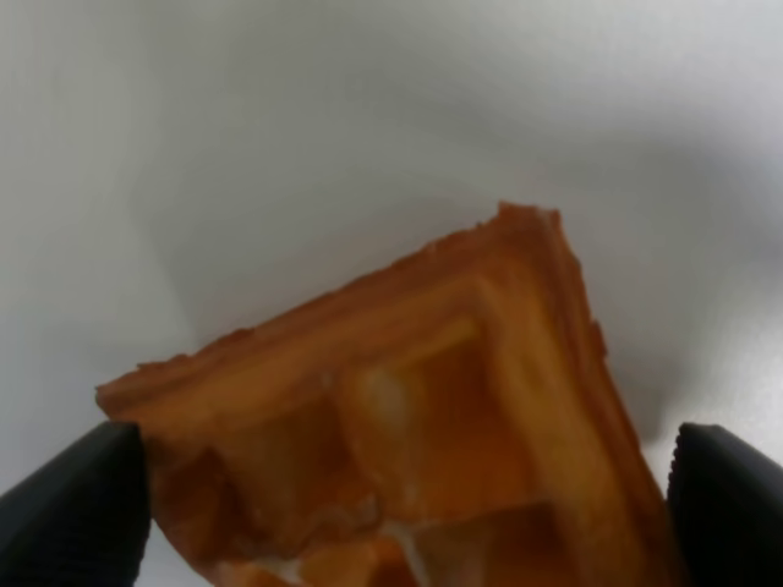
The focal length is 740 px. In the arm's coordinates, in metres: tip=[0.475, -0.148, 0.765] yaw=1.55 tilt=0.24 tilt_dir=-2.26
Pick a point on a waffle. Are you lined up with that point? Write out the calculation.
Waffle: at (416, 405)
Going straight down, the gripper lands at: (409, 479)
Error right in the picture: about 0.003 m
Error up in the picture: about 0.019 m
Picture right, in the arm's axes = (cos(yaw), sin(yaw)) = (cos(1.55), sin(1.55)) = (0.021, 1.000)
Picture up, in the arm's axes = (-sin(yaw), cos(yaw)) = (-1.000, 0.021)
Move = error right * picture right + error up * picture up = 0.003 * (0.021, 1.000) + 0.019 * (-1.000, 0.021) = (-0.019, 0.003) m
New position = tip + move = (0.475, -0.148) + (-0.019, 0.003) = (0.456, -0.145) m
Length of the move = sqrt((-0.019)^2 + 0.003^2) = 0.019 m
Lined up (within 0.02 m)? 0.019 < 0.02, so yes
